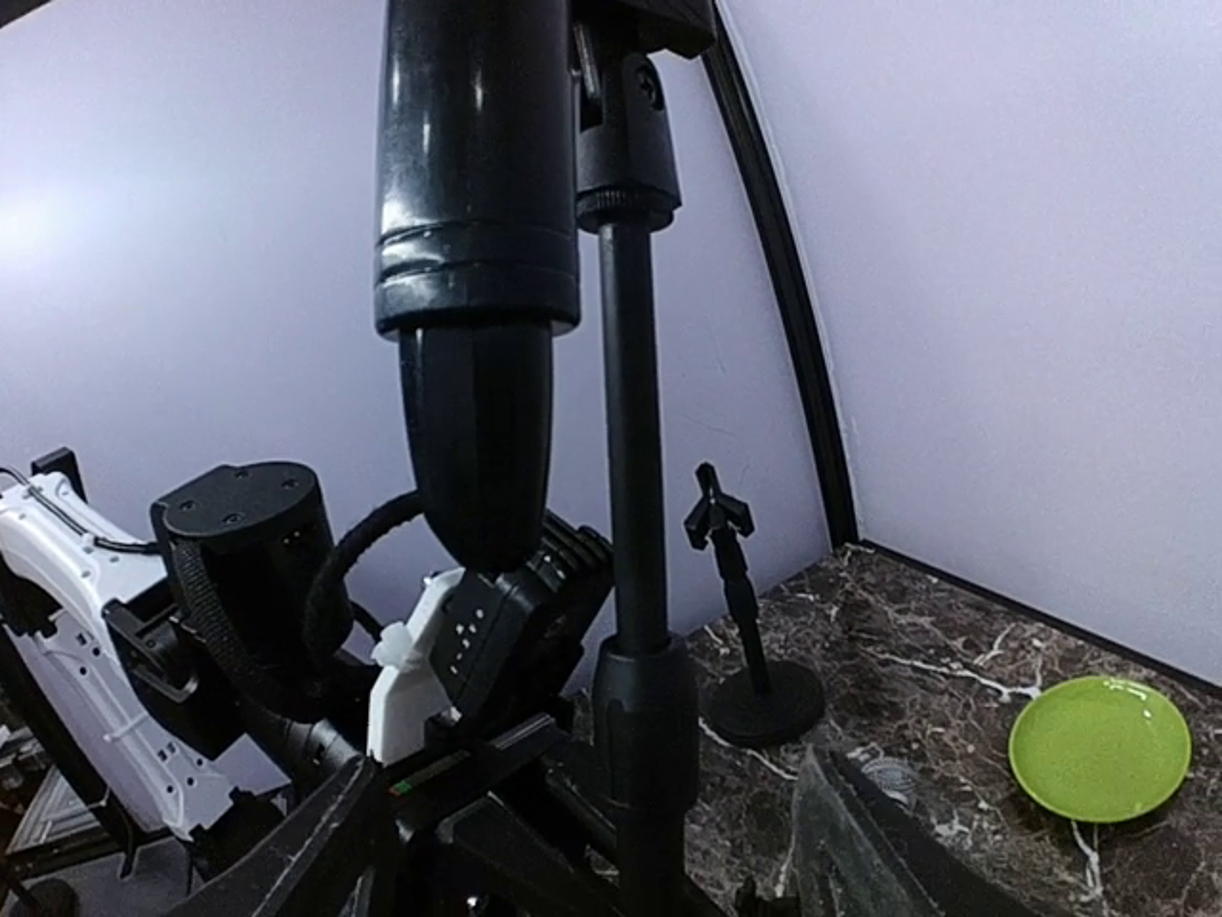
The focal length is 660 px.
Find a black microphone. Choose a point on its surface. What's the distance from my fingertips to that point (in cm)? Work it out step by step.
Where the fingertips would meet: at (595, 792), depth ~ 9.4 cm
Black microphone: at (478, 228), depth ~ 8.6 cm
Forward = object depth - fingertip depth = 8.6 - 9.4 = -0.8 cm
Right of the fingertips ~ -1.6 cm
Down from the fingertips ~ -8.4 cm
Distance = sqrt(forward**2 + right**2 + down**2) = sqrt((-0.8)**2 + (-1.6)**2 + (-8.4)**2) = 8.6 cm
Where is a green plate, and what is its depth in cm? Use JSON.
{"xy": [1100, 746], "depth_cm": 36.2}
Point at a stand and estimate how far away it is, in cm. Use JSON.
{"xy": [770, 702], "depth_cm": 55.9}
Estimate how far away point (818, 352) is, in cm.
76.5
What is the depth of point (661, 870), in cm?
13.7
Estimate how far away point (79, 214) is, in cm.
47.1
